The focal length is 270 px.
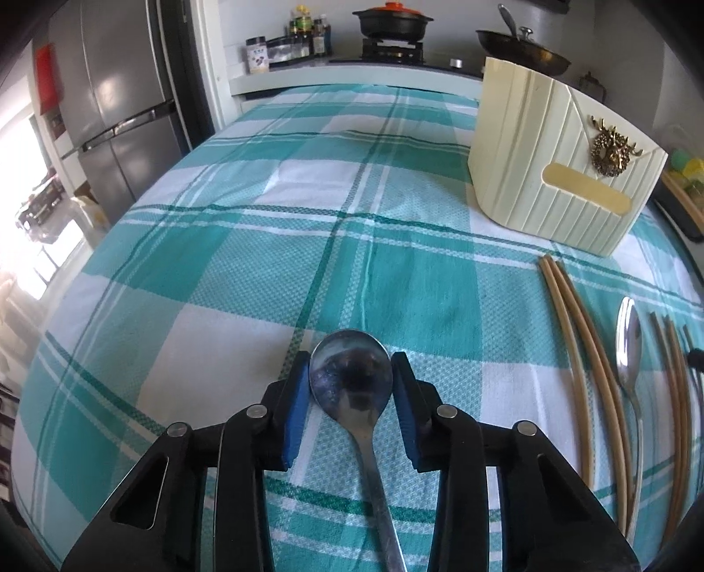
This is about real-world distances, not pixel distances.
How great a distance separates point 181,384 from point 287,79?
2.229 feet

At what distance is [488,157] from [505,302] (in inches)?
4.64

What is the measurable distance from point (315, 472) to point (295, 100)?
22.27 inches

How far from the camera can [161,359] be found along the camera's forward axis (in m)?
0.126

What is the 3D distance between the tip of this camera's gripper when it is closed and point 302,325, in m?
0.031

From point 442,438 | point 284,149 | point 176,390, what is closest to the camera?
point 442,438

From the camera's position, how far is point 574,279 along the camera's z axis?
0.152m

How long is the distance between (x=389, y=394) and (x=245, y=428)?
0.058m

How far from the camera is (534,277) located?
153mm

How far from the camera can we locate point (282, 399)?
0.274 feet

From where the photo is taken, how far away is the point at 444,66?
1.676ft

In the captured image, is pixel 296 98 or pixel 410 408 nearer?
pixel 410 408

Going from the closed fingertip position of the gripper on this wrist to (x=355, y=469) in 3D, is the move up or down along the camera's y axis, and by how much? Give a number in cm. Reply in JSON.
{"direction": "down", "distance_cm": 3.9}

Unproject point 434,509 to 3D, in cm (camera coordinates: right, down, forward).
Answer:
(3.5, 9.1, 8.2)

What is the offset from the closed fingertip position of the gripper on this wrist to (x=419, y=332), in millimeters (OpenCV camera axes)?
(36, -14, 4)

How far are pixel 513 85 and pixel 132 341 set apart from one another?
0.968 feet

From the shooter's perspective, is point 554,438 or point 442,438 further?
point 554,438

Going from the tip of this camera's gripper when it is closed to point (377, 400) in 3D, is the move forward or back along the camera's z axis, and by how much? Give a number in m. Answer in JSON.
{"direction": "back", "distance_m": 0.032}

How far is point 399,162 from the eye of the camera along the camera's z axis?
243 millimetres

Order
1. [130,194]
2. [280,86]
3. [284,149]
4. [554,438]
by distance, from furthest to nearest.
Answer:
[130,194], [280,86], [284,149], [554,438]

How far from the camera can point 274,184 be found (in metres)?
0.224

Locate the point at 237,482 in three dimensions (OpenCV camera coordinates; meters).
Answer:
(-0.026, 0.045, 0.048)

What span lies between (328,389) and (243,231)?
139 mm

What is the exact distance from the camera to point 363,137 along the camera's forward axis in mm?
284

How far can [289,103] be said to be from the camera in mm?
420

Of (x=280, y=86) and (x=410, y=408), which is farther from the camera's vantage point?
(x=280, y=86)

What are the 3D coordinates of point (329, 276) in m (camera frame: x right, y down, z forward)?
(-0.012, -0.009, 0.158)
